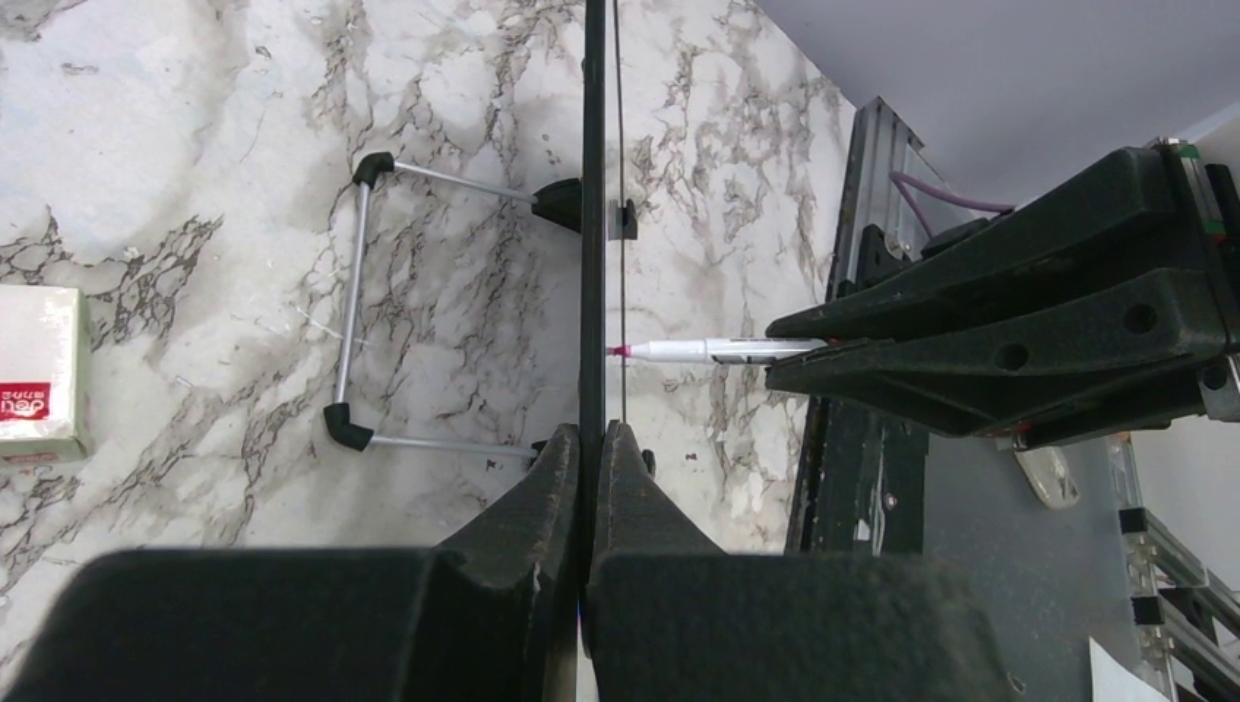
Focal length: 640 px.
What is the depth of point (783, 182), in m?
0.578
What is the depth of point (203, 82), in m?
0.302
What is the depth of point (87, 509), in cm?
22.7
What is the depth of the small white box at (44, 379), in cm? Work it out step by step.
Physical size: about 6.1 cm
Edges: (44, 287), (44, 462)
Apparent size = 462 - 287 = 175 px
Depth = focal length * physical size / apparent size = 640 * 6.1 / 175 = 22.3 cm
